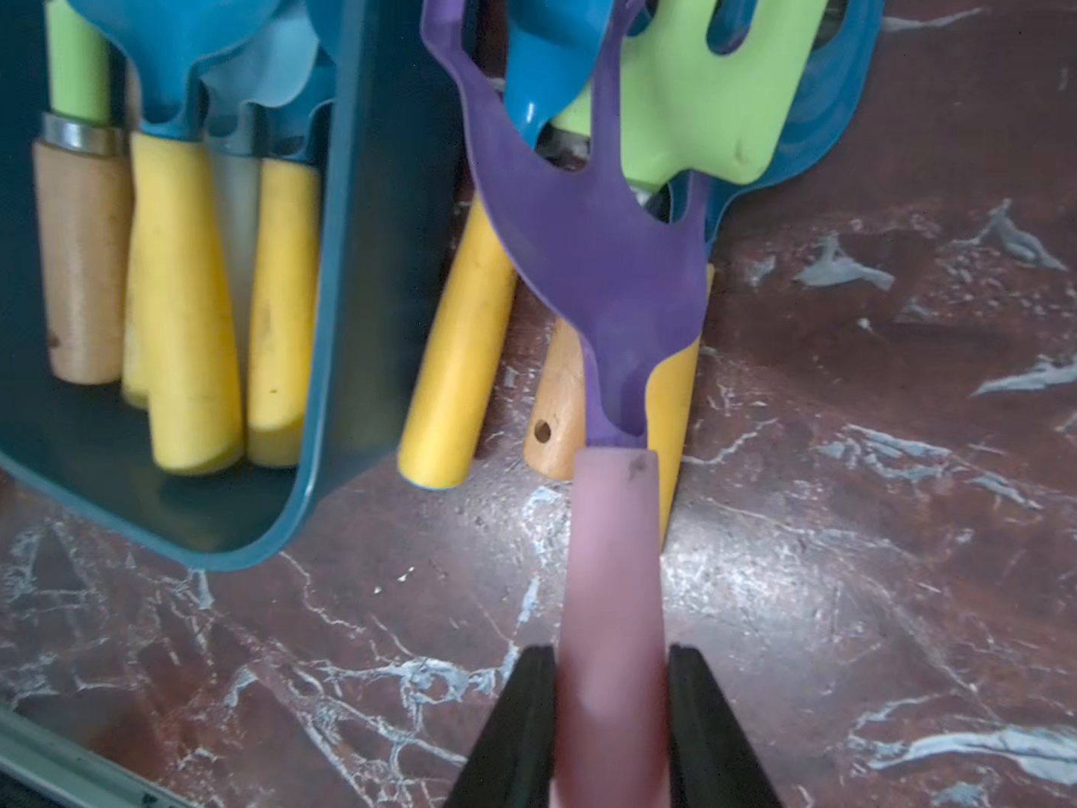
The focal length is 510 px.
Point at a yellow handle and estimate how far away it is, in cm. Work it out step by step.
Pixel: (471, 321)
Edges: (429, 335), (500, 354)
Size in the image = sqrt((500 - 429)^2 + (354 - 335)^2) = 73 px
True size: about 2.4 cm
Depth = focal length * true size / size in the image = 510 * 2.4 / 73 = 16.8 cm
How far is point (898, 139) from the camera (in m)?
0.141
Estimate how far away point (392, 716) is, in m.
0.232
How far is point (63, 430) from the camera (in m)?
0.179
